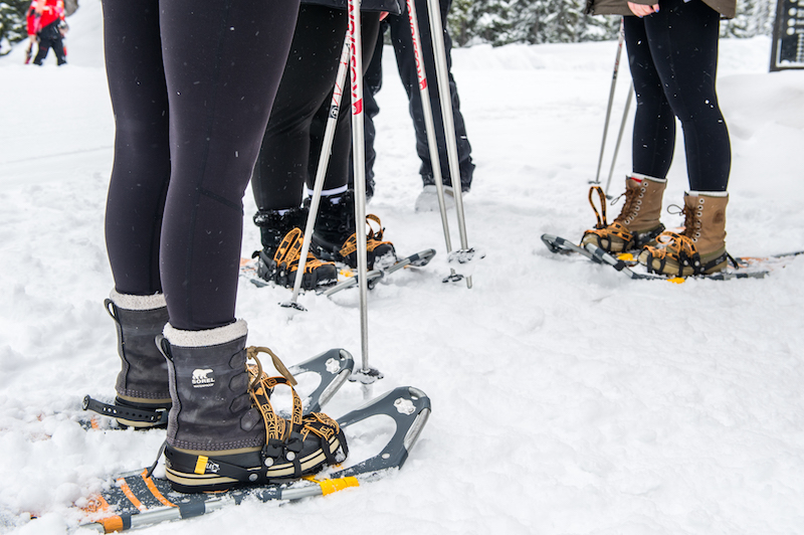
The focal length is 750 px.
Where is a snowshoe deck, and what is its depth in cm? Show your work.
Position in the image: (312, 401)
Edges: (80, 421), (350, 371)
Apparent span = sqrt((350 - 80)^2 + (421 - 371)^2) = 275 px
Real span ≈ 53.4 cm
Depth = focal length * real span / apparent span = 750 * 53.4 / 275 = 145.6 cm
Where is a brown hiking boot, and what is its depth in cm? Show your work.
Position in the image: (692, 239)
Edges: (661, 274), (728, 195)
Apparent span = sqrt((728 - 661)^2 + (274 - 195)^2) = 104 px
Real span ≈ 29.5 cm
Depth = focal length * real span / apparent span = 750 * 29.5 / 104 = 212.7 cm
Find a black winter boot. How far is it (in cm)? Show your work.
Position in the image: (234, 417)
Edges: (160, 345), (300, 476)
Apparent span = sqrt((300 - 160)^2 + (476 - 345)^2) = 192 px
Real span ≈ 30.1 cm
Depth = focal length * real span / apparent span = 750 * 30.1 / 192 = 117.6 cm
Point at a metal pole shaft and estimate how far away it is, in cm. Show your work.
Position in the image: (323, 166)
Edges: (292, 303), (347, 35)
Apparent span = sqrt((347 - 292)^2 + (303 - 35)^2) = 274 px
Real span ≈ 65.7 cm
Depth = focal length * real span / apparent span = 750 * 65.7 / 274 = 179.8 cm
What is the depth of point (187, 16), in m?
1.043
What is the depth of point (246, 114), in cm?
110.3
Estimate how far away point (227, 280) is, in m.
1.140
